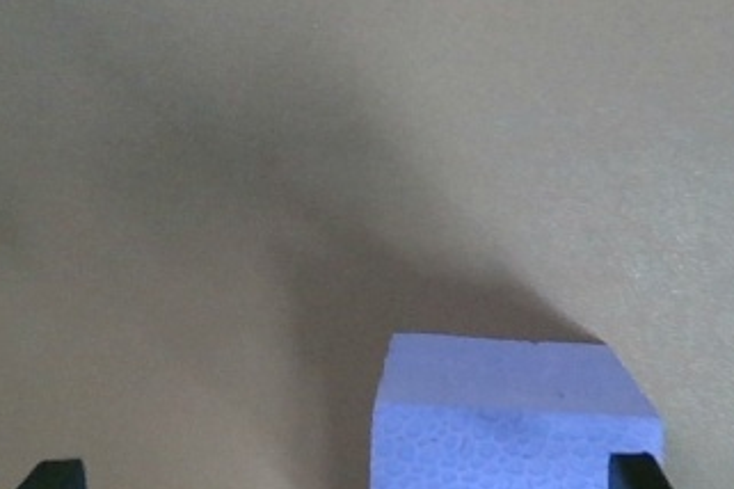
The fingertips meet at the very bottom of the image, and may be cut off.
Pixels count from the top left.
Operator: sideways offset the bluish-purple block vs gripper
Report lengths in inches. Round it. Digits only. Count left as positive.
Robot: -1
